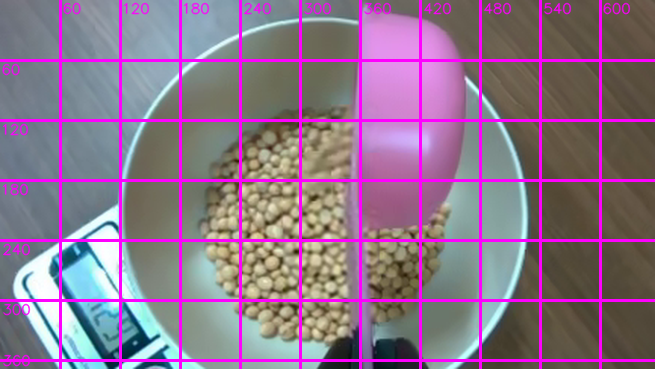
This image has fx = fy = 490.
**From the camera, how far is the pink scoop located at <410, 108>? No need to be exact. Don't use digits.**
thirteen centimetres

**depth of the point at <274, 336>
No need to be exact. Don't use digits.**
twenty-four centimetres

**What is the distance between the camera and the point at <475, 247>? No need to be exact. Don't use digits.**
twenty-three centimetres

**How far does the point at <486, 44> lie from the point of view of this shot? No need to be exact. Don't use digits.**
thirty-five centimetres

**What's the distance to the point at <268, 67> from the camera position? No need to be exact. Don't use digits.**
twenty-four centimetres

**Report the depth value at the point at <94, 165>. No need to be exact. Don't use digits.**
thirty-one centimetres

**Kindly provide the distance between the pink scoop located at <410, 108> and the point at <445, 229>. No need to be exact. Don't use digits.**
fourteen centimetres

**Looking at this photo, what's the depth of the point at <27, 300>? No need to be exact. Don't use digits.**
twenty-seven centimetres

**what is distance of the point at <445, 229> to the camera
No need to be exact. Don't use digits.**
twenty-six centimetres

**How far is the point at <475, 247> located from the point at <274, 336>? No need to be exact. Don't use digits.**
eleven centimetres

